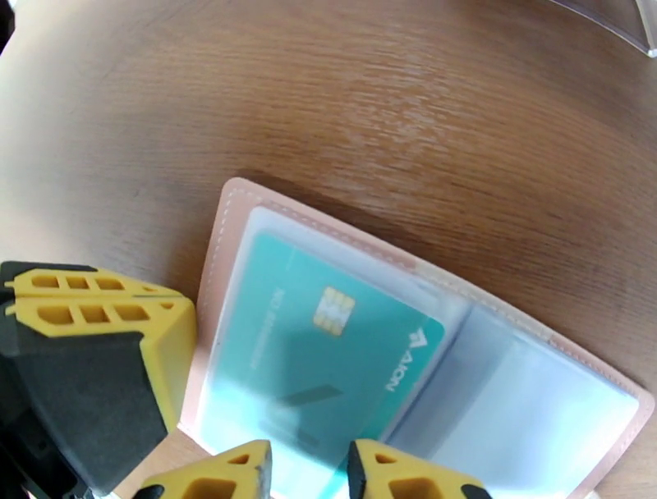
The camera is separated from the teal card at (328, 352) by 96 millimeters.
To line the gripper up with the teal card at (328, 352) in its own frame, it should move 1 millimeter left and 21 millimeters up.
